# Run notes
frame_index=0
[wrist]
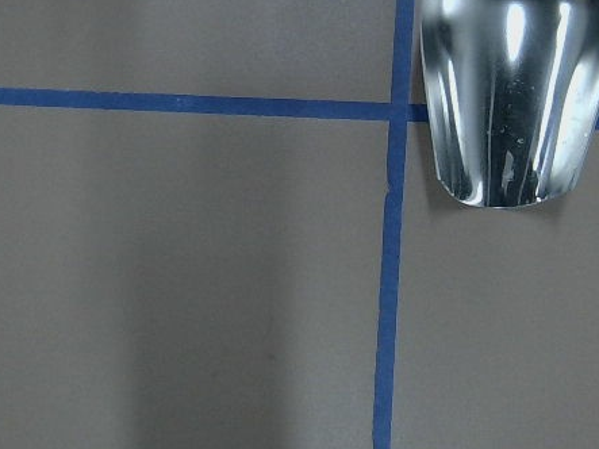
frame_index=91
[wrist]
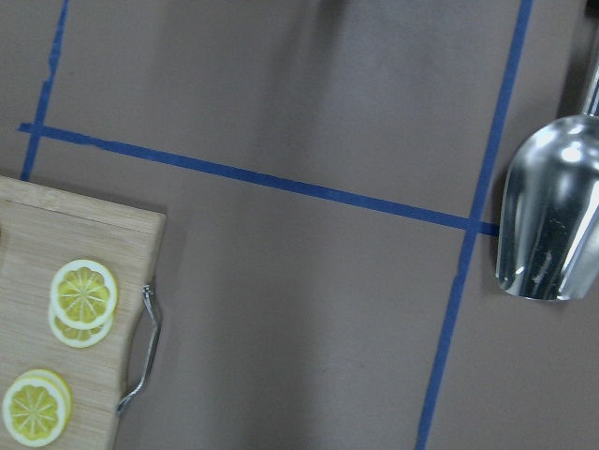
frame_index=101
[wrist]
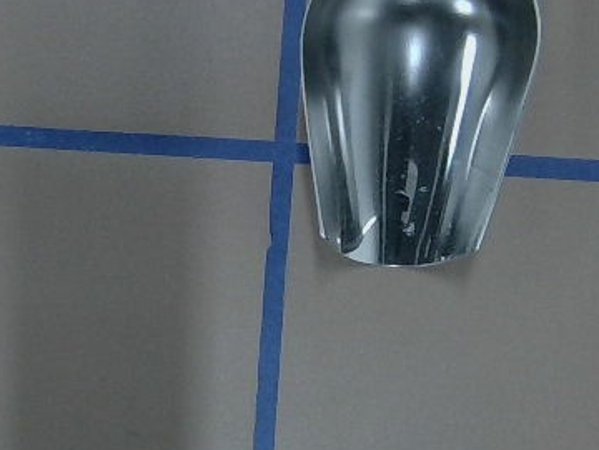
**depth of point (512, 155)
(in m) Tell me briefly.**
Estimated at 0.366 metres.

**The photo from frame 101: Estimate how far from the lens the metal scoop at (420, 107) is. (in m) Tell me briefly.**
Roughly 0.335 metres from the viewpoint.

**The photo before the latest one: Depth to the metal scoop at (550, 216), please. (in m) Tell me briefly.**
0.336 metres, roughly.

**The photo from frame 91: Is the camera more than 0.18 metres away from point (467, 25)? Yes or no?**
yes

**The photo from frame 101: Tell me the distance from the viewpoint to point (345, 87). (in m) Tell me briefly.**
0.337 metres.

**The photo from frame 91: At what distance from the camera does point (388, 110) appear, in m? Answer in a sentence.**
It's about 0.375 metres away.

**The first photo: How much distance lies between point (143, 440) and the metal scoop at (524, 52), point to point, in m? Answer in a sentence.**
The distance is about 0.291 metres.

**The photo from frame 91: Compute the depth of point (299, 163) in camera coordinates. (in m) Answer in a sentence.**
Its depth is about 0.380 metres.

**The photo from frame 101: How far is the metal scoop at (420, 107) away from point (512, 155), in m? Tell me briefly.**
Straight line: 0.059 metres.

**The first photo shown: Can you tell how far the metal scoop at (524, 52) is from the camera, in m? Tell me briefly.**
0.309 metres.

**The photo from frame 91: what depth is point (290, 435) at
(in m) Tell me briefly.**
Looks like 0.378 metres.

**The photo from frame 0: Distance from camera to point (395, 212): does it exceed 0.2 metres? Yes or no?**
yes

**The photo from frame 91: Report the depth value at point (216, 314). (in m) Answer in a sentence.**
That's 0.385 metres.

